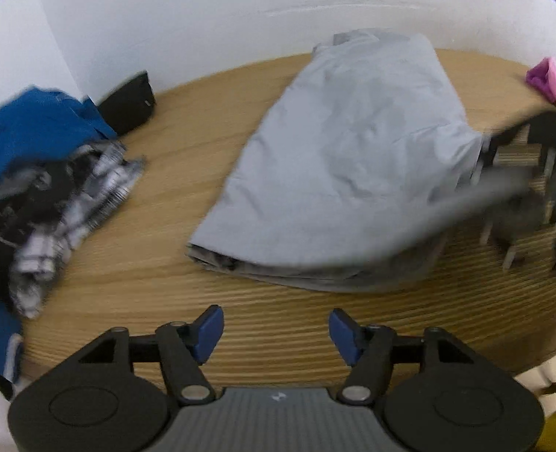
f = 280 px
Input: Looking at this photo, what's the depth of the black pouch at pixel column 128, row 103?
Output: 57.1 centimetres.
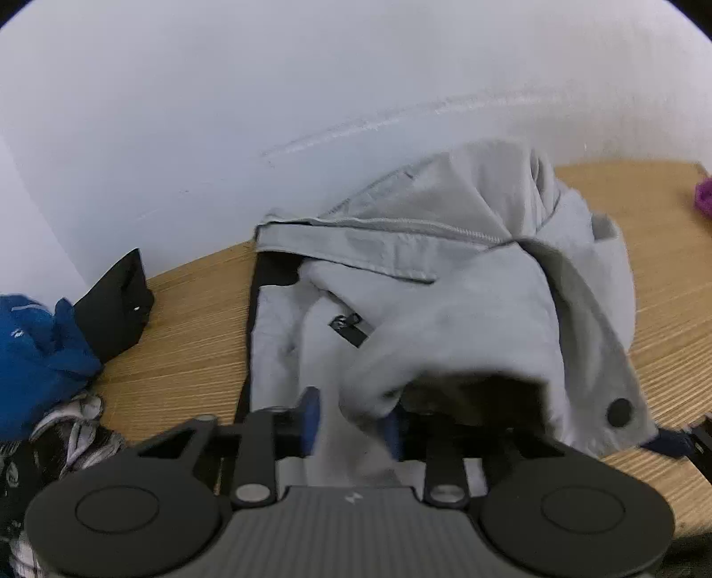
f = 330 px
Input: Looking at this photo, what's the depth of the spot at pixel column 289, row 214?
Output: 58.5 centimetres.
